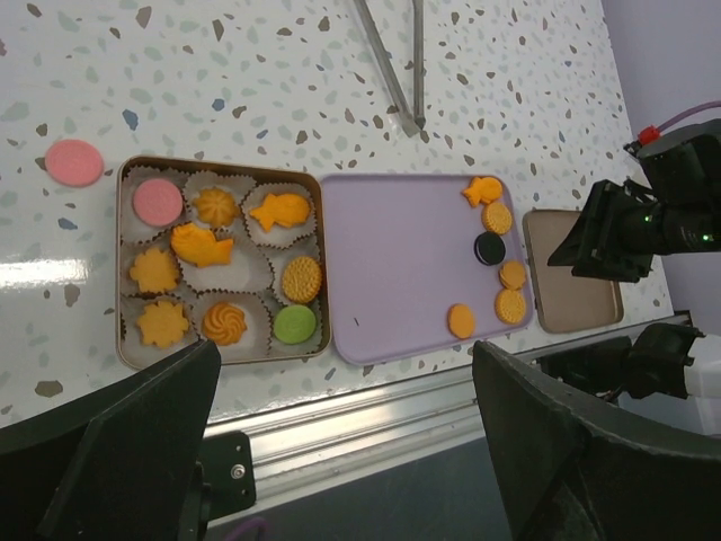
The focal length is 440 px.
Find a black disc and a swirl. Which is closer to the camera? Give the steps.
Black disc: pixel (489, 248), depth ~ 59.1 cm
Swirl: pixel (223, 321), depth ~ 42.2 cm
Comparison: 42.2 < 59.1
Closer to the camera: swirl
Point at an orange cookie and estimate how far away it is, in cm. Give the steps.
Position in the image: (462, 321)
Edge pixels: (461, 304), (461, 338)
Size in the image = 338 - 304 = 34 px
Real size ~ 4.3 cm
Distance from the camera = focal length * real size / size in the image = 440 * 4.3 / 34 = 55.6 cm
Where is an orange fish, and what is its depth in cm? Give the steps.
Position in the image: (286, 209)
Edge pixels: (252, 216), (308, 205)
Size in the image = sqrt((308 - 252)**2 + (216 - 205)**2) = 57 px
Real size ~ 6.0 cm
Distance from the camera = focal length * real size / size in the image = 440 * 6.0 / 57 = 46.3 cm
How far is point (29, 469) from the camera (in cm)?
6.2
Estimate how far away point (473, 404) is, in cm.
55.1
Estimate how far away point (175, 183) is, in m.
0.418
